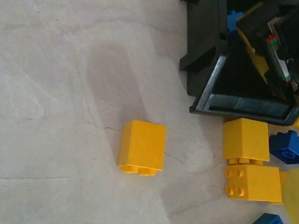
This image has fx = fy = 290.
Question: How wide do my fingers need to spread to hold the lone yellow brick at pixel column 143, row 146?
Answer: roughly 3.9 centimeters

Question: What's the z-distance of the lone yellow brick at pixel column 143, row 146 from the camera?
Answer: roughly 24.3 centimeters

